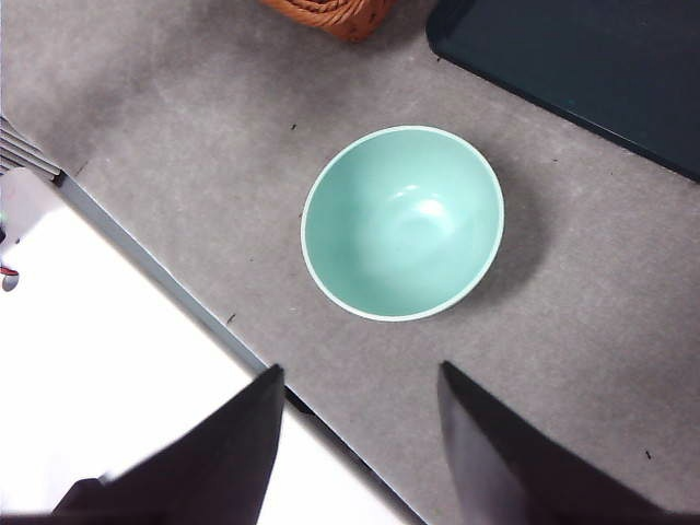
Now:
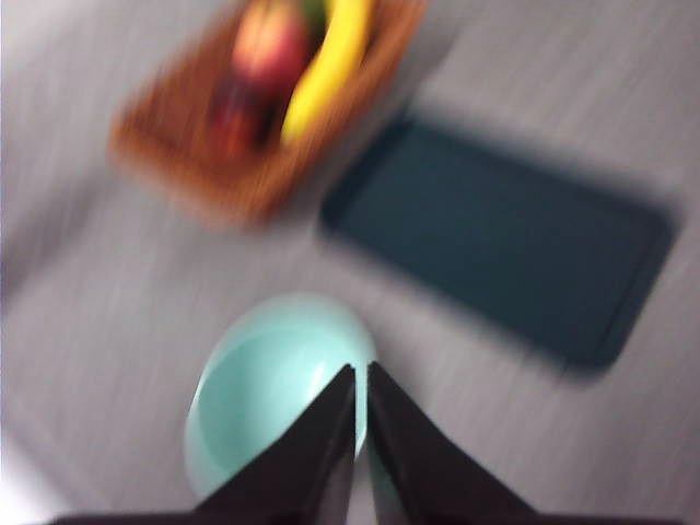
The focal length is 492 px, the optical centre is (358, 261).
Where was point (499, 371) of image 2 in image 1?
[647, 212]
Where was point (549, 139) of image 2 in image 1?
out of view
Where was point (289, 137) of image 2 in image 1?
out of view
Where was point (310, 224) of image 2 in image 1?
[417, 39]
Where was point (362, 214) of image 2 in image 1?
[483, 23]
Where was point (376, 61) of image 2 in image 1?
out of view
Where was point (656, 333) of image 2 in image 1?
out of view
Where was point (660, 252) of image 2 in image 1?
out of view
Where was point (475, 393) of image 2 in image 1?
[613, 236]
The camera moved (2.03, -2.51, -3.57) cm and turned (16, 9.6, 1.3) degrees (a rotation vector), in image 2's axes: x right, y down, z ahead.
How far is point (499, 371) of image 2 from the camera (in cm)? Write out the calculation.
Match in image 1: (647, 212)
Lens distortion: small
Corrected for the turn = (647, 212) rotated by (-16, -9.6, -1.3) degrees = (547, 344)
Parallax in x = 547 - 499 = 48 px
Pixels from centre = 547 - 358 = 189 px
Depth = (focal length * move right - pixels from centre * move ahead) / parallax = (492 * 2.03 - 189 * (-3.57)) / 48 = (998.76 - (-674.73)) / 48 = 1673.49 / 48 = 34.9 cm
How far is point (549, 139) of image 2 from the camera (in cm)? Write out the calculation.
Match in image 1: out of view, so can't triangulate
Depth by eye ~ 45.6 cm
